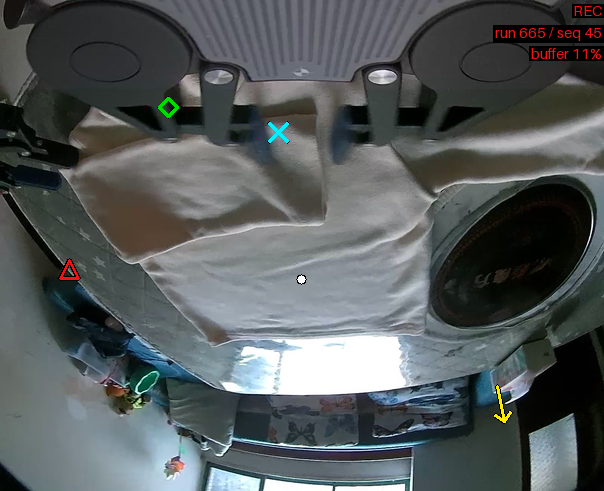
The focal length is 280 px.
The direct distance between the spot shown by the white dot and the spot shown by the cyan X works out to 15 cm.
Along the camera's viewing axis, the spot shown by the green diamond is 7 cm out.
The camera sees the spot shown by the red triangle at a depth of 33 cm.
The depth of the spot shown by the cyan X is 16 cm.
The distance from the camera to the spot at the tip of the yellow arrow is 115 cm.
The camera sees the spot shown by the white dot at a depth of 26 cm.
